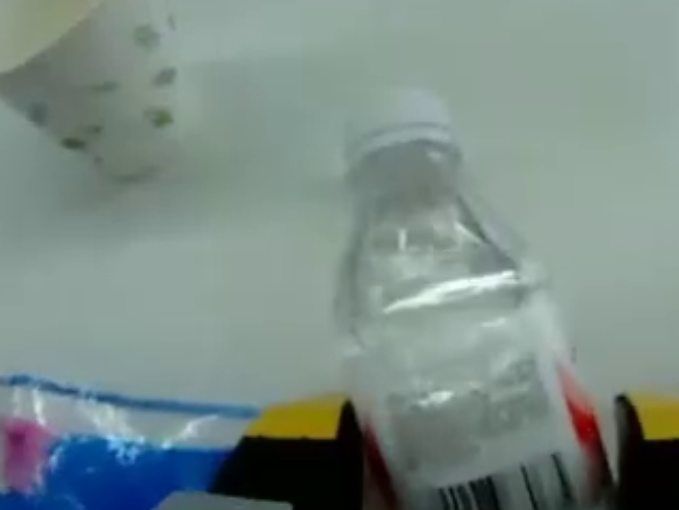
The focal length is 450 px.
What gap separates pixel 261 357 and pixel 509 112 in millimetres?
125

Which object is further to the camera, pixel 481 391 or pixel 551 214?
pixel 551 214

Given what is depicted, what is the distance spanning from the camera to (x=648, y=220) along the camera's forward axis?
140mm

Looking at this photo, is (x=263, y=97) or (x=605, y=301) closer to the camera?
(x=605, y=301)

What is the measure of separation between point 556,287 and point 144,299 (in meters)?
0.142

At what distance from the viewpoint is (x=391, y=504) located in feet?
0.306

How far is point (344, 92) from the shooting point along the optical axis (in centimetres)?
16.4

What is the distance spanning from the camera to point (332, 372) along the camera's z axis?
138 mm

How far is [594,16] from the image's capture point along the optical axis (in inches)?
6.59

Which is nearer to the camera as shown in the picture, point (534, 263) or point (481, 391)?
point (481, 391)

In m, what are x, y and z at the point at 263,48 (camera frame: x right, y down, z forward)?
(-0.036, -0.082, 0.173)

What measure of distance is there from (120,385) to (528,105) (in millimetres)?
184

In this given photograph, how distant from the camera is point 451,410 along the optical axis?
0.084 metres

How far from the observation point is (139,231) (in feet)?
0.513

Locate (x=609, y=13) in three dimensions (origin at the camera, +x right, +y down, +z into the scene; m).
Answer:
(0.124, -0.118, 0.167)

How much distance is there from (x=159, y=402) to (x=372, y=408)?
0.085m

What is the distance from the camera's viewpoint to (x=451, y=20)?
17.0 cm

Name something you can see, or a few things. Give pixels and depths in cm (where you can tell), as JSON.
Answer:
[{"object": "blue snack packet", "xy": [84, 464]}, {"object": "clear water bottle", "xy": [453, 370]}, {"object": "round white table", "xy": [490, 69], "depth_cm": 16.2}, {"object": "paper cup", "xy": [75, 37]}]
